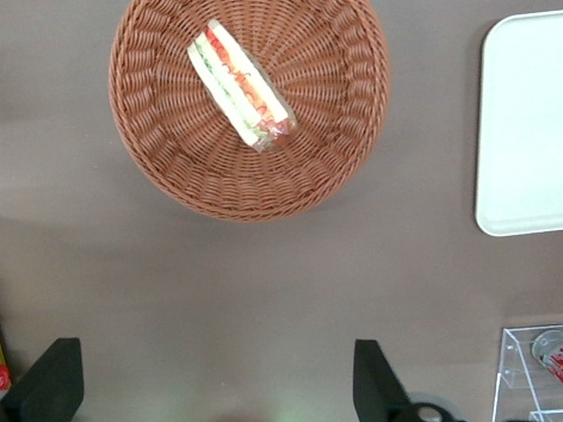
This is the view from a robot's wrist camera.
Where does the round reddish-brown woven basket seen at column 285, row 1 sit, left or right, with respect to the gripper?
right
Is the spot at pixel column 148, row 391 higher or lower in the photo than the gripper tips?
lower
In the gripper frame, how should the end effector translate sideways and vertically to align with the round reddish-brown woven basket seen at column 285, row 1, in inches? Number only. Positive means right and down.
(1.8, -8.1)
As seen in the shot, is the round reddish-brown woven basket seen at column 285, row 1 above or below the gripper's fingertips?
above
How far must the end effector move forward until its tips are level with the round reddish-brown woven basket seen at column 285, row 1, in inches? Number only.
14.6
